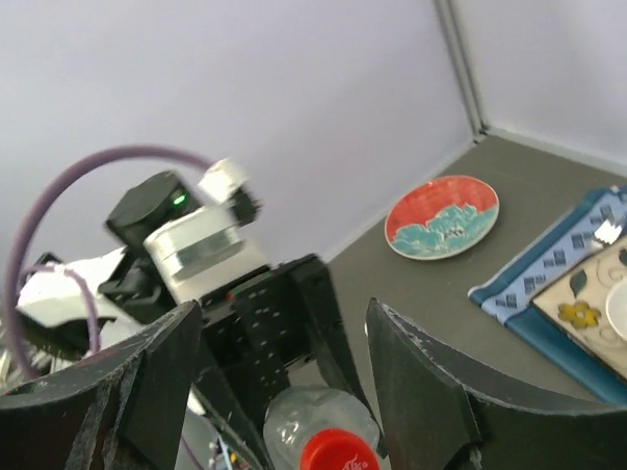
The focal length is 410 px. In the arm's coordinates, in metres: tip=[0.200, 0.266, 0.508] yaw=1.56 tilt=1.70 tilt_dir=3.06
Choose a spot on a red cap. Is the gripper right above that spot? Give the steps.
Red cap: pixel (339, 465)
Spot straight below the gripper: (372, 412)
Offset right in the picture ≈ -0.005 m
Offset up in the picture ≈ -0.037 m
Picture right, in the arm's axes = (cos(yaw), sin(yaw)) = (cos(1.56), sin(1.56)) = (0.011, 1.000)
Picture up, in the arm's axes = (-sin(yaw), cos(yaw)) = (-1.000, 0.011)
Move = offset right × picture right + offset up × picture up = -0.005 × (0.011, 1.000) + (-0.037) × (-1.000, 0.011) = (0.037, -0.005) m
Goal = tip + move = (0.200, 0.266) + (0.037, -0.005) = (0.237, 0.261) m
Distance to move = √(0.037² + (-0.005)²) = 0.037 m
Lined up (within 0.02 m)? 0.037 ≥ 0.02, so no
